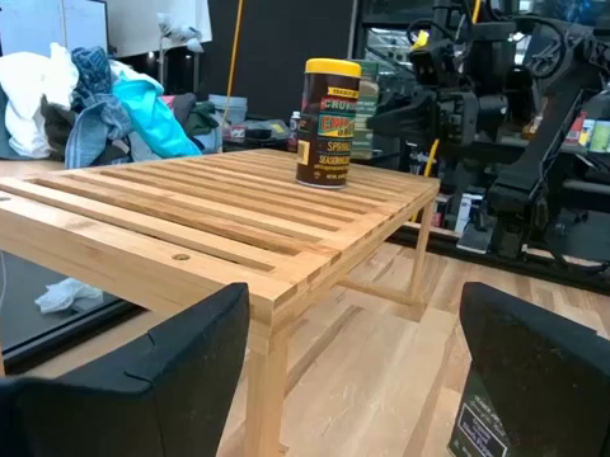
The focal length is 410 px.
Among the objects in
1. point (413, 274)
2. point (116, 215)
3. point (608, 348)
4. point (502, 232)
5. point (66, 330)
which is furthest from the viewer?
point (502, 232)

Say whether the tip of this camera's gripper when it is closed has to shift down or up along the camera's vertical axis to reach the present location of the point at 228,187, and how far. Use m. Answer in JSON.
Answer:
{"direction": "up", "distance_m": 0.055}

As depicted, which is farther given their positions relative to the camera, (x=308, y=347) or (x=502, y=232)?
(x=502, y=232)

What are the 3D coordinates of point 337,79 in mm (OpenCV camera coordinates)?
(27, -125, 345)

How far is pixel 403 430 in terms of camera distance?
1.098ft

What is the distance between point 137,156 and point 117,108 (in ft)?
0.503

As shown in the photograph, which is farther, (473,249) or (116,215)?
(473,249)

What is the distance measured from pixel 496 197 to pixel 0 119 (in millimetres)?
1431

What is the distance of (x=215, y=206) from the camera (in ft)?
0.940

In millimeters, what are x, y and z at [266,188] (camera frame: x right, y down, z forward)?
(-33, -34, 356)

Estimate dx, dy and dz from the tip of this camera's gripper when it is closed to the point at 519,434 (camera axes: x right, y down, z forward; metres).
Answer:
(0.031, 0.021, -0.029)

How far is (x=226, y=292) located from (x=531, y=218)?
69.7 cm

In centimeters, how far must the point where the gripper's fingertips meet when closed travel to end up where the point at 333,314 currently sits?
41.5

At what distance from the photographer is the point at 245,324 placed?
0.097 metres

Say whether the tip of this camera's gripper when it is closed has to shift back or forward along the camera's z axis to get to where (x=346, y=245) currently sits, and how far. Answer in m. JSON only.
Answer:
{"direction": "forward", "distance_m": 0.127}

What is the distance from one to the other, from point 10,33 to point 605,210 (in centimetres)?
449.9

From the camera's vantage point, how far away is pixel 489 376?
0.298 feet

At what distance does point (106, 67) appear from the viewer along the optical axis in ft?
4.323

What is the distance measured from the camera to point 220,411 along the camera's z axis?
0.082 metres

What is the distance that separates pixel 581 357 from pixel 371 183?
382mm

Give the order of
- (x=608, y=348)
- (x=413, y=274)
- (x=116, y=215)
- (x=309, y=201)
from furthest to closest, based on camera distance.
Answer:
(x=413, y=274), (x=309, y=201), (x=116, y=215), (x=608, y=348)

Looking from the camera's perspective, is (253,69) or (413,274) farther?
(253,69)

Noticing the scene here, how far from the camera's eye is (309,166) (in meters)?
0.374

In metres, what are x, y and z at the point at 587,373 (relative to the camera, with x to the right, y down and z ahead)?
(0.043, 0.022, 0.061)

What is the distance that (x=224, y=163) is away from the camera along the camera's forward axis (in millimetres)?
459

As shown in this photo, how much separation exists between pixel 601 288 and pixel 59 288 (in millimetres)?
2382

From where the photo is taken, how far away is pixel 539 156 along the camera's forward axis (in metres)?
0.659
